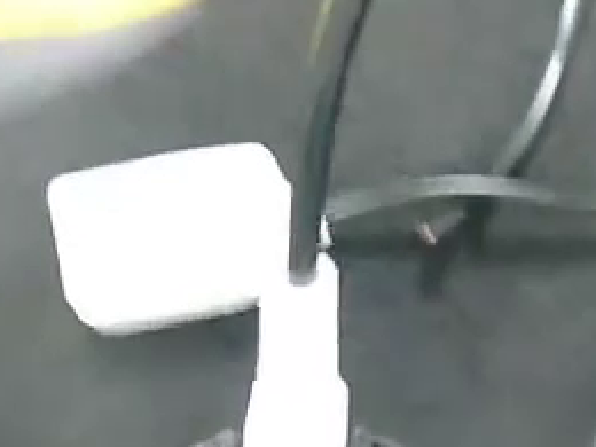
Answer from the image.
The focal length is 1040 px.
Operator: So which is further, the point at x=113, y=3 or the point at x=118, y=129?
Robot: Looks like the point at x=118, y=129.
Operator: So which is further, the slim white plug at x=299, y=411 or the white socket block at x=170, y=232?
Robot: Looks like the white socket block.
Operator: What's the camera depth reading for the point at x=56, y=209 in centimeters? Roughly is fine.
Robot: Depth: 23 cm.
